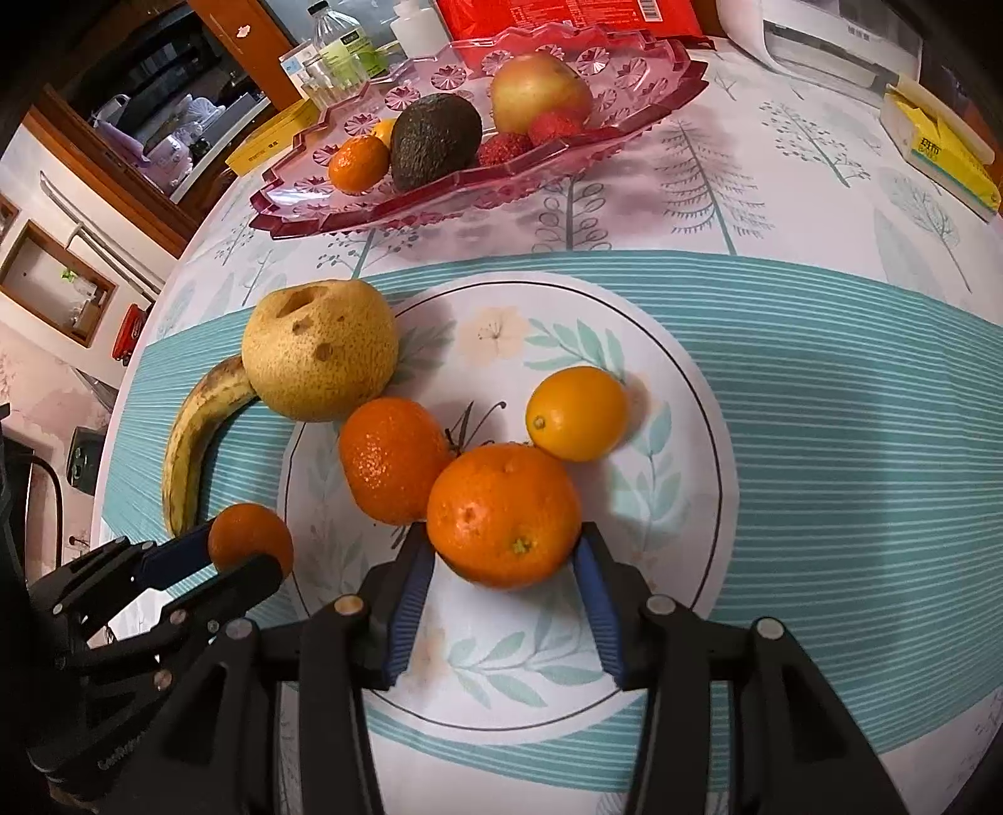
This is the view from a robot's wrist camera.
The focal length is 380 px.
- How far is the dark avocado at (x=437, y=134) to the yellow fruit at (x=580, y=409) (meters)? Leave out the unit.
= 0.185
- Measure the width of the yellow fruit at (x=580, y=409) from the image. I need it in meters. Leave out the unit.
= 0.031
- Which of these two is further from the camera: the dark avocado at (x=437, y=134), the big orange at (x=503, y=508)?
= dark avocado
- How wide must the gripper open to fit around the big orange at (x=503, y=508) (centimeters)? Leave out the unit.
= 4.4
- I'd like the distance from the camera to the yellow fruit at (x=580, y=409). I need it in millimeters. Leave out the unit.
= 110
